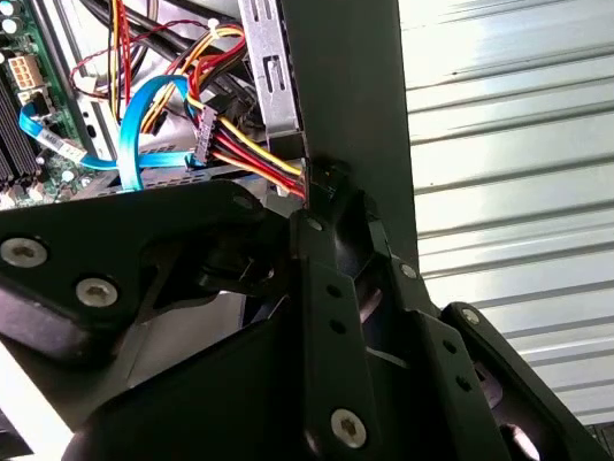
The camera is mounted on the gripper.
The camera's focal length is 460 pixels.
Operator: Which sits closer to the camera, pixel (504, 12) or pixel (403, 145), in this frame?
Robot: pixel (403, 145)
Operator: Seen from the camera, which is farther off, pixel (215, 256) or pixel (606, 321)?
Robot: pixel (606, 321)
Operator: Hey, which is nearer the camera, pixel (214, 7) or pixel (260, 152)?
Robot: pixel (260, 152)
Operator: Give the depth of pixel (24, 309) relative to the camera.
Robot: 6.4 cm
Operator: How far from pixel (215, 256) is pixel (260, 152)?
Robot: 5.7 cm
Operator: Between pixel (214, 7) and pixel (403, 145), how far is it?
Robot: 19.8 cm
